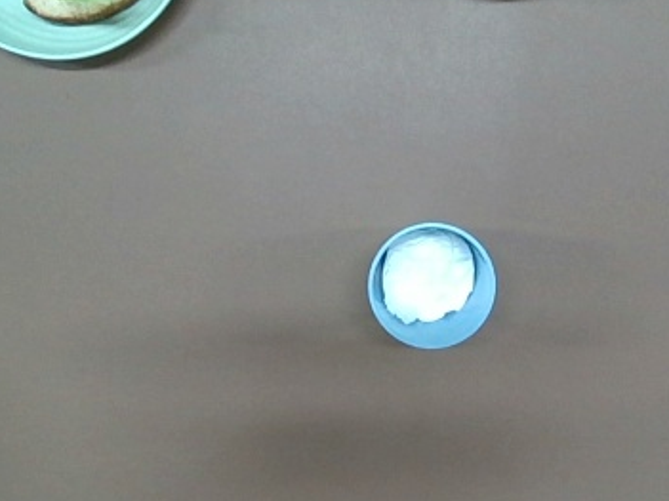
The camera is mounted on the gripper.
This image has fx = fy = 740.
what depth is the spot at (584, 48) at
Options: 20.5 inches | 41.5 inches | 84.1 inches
20.5 inches
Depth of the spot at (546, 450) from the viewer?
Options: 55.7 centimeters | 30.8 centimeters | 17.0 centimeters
55.7 centimeters
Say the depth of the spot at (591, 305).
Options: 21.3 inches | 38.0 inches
21.3 inches
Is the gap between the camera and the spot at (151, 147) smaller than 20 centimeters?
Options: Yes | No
No
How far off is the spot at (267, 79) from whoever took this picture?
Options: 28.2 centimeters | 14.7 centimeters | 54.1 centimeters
54.1 centimeters
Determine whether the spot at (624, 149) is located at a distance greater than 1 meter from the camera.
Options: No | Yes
No
